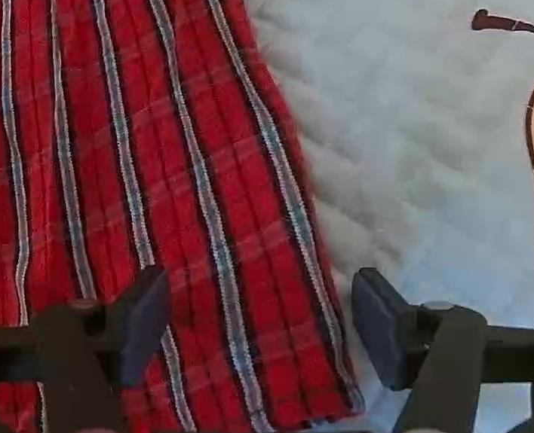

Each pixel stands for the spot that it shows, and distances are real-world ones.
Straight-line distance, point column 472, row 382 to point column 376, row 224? 2.9 inches
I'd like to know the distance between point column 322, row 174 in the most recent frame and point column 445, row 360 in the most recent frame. 3.2 inches
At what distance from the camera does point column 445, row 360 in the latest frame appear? 3.1 inches
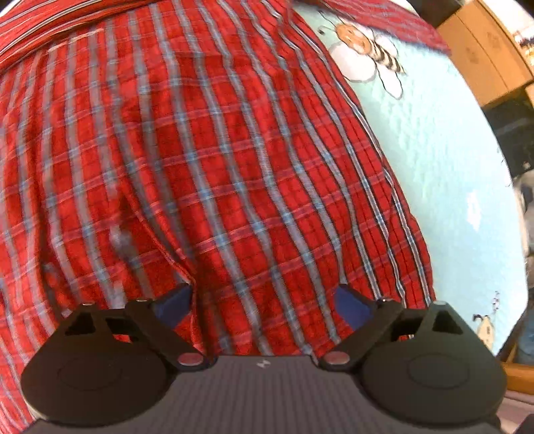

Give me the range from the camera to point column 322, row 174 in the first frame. 6.0 inches
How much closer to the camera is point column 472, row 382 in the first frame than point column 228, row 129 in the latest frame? 3.6 inches
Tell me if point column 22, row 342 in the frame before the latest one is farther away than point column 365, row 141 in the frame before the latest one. no
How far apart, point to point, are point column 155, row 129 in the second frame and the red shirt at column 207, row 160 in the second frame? 1.7 inches
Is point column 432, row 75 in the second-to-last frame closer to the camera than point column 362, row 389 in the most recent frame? no
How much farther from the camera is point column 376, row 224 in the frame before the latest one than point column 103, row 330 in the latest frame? 3.1 inches
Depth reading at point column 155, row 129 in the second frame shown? 5.9 inches
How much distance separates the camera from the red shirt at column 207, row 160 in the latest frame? 6.3 inches
